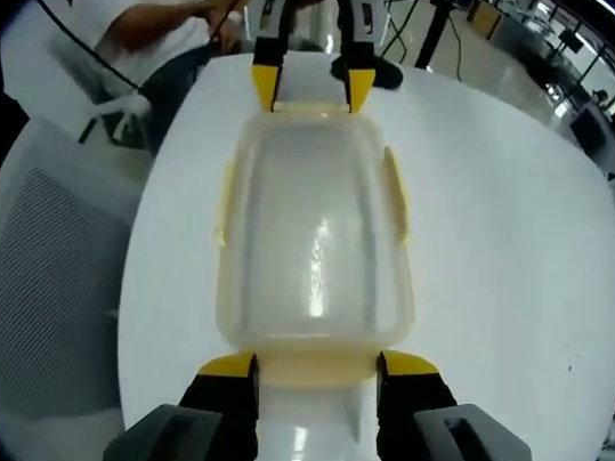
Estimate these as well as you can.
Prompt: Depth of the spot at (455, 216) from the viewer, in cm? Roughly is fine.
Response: approx. 22 centimeters

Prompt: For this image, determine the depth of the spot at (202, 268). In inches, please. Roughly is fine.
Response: approx. 8 inches

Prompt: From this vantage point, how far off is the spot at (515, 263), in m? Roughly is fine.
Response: approx. 0.20 meters

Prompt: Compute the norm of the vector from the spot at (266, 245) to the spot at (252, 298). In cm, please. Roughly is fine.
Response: approx. 4 centimeters

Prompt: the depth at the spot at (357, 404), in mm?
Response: approx. 160 millimeters

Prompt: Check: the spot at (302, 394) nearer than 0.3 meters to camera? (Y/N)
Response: Y

